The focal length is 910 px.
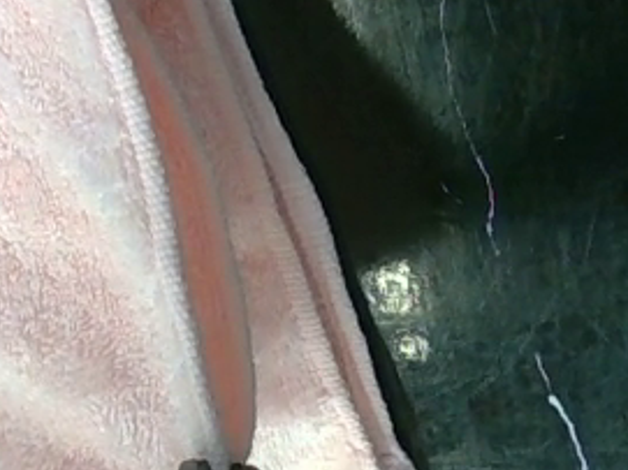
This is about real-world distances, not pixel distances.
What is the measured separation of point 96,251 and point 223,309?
61 mm

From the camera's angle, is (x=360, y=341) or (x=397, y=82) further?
(x=360, y=341)

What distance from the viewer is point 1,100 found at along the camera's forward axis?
0.20m

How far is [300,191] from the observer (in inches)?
7.25

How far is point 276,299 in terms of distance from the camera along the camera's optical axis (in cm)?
19.0

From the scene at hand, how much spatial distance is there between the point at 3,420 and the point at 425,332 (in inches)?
5.07

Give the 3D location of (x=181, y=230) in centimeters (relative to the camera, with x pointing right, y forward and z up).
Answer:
(-2.3, 15.5, 0.1)

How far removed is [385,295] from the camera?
7.47 inches

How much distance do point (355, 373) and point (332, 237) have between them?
0.099ft

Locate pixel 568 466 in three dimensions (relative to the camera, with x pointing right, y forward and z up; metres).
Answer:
(0.054, 0.191, -0.049)

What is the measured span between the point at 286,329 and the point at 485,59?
6.7 centimetres

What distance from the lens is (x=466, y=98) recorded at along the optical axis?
0.548 ft

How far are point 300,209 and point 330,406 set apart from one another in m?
0.04

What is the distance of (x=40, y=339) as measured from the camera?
22.6cm

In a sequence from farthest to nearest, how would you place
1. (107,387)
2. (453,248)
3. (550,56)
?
(107,387) → (453,248) → (550,56)

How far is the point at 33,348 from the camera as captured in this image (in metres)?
0.23

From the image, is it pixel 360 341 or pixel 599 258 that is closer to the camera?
pixel 599 258

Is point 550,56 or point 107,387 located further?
point 107,387

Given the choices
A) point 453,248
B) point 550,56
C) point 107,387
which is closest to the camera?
point 550,56

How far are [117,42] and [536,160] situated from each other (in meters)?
0.08

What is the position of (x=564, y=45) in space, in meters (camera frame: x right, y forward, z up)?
(0.040, 0.158, 0.030)

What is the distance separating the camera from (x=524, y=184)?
0.557 ft

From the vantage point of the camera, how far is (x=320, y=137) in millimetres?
180
